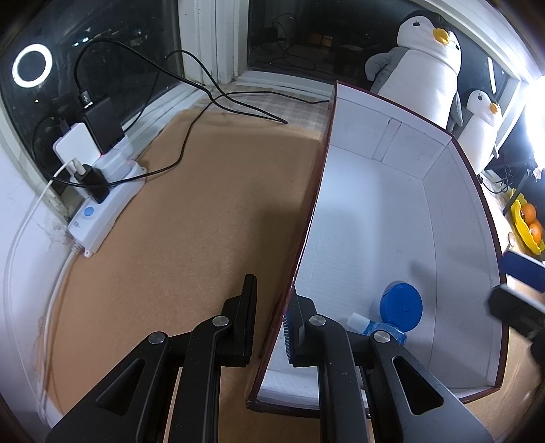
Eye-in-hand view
[request] what's the real distance the spot at pixel (245, 346) to the spot at pixel (290, 196)
Use centimetres.
[reply] 18.5 centimeters
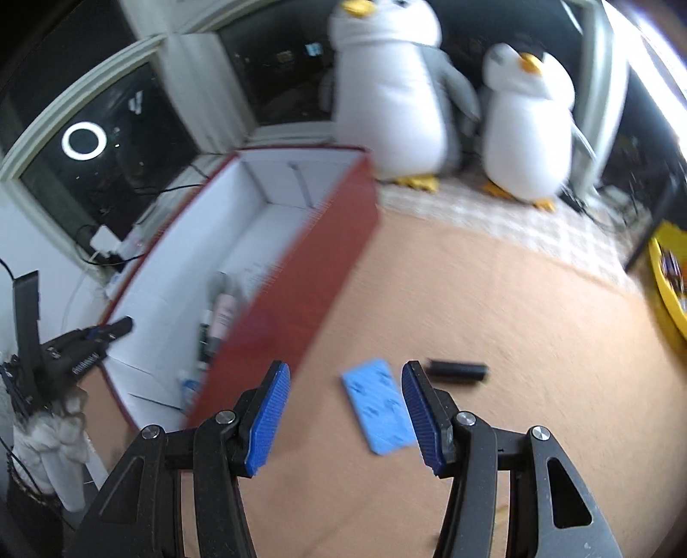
[request] what's the real distance the spot at pixel (142, 143) to the spot at pixel (409, 470)
Use centimetres.
[reply] 70.2 centimeters
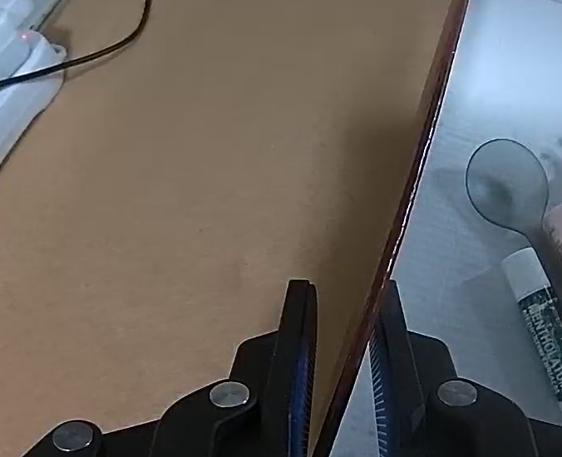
[request] what's the real distance the spot at pixel (342, 208) to the spot at pixel (375, 102)
Use centimetres.
[reply] 6.1 centimeters
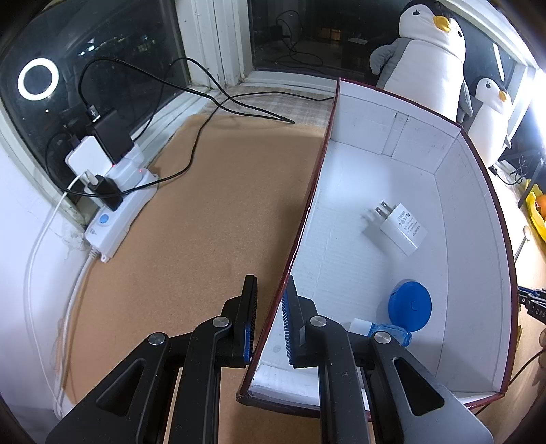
[request] what's the real distance the spot at pixel (118, 225) to the spot at pixel (347, 94)
Use centimetres.
[reply] 32.4 centimeters
